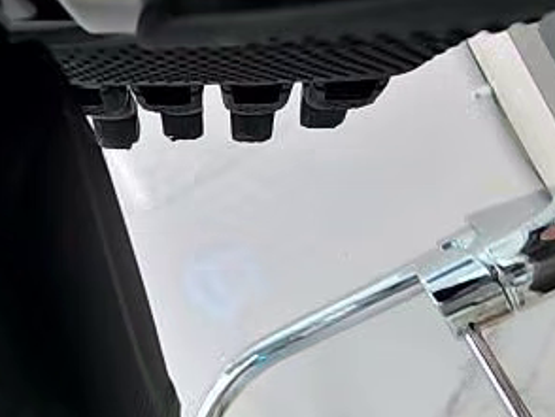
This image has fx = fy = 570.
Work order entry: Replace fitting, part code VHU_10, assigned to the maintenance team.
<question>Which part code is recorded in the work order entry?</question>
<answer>VHU_10</answer>
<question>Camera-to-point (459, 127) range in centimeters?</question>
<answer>44.6</answer>
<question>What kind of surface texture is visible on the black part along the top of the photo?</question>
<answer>It has a fine, repeating textured pattern of small raised or recessed marks.</answer>
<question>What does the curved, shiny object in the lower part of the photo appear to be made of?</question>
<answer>Polished, chrome-like metal</answer>
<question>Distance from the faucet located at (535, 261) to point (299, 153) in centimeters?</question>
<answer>20.3</answer>
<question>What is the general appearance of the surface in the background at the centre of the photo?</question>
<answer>A smooth, pale, whitish surface</answer>
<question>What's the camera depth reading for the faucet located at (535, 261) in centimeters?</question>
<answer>29.9</answer>
